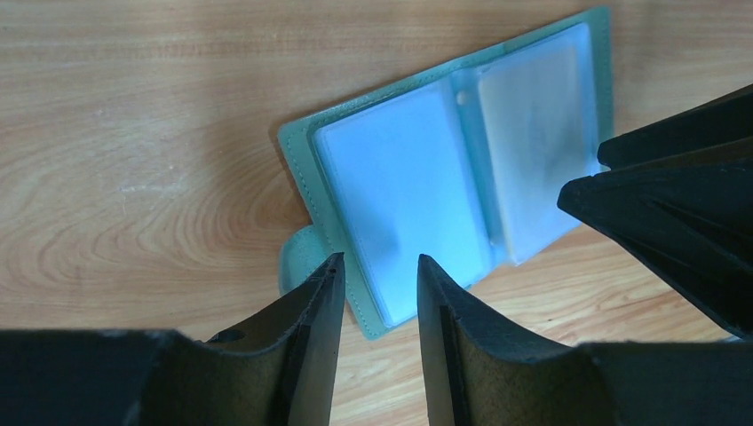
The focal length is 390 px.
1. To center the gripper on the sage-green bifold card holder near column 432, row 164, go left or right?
right
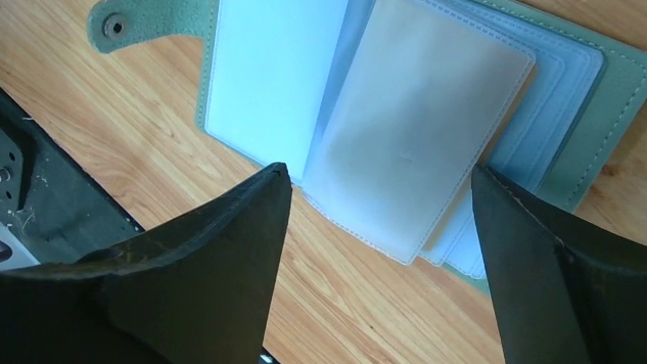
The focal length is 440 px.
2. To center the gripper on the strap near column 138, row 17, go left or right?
left
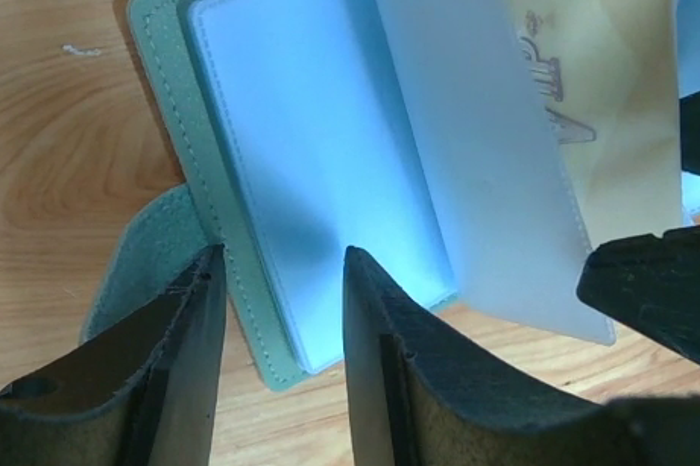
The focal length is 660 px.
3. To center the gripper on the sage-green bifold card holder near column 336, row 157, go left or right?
right
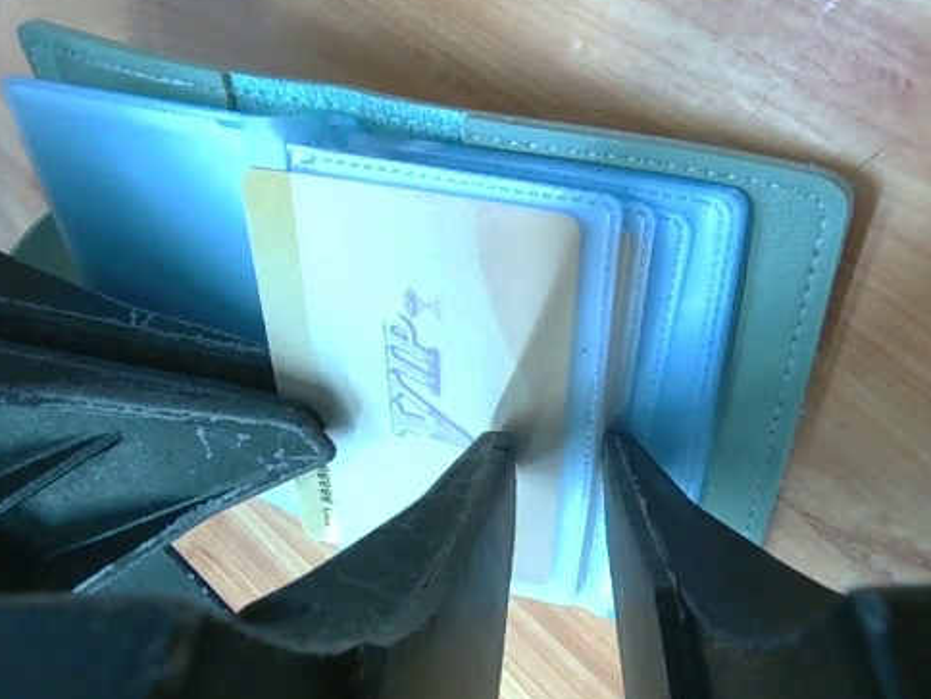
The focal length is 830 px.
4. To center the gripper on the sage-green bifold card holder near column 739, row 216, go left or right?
right
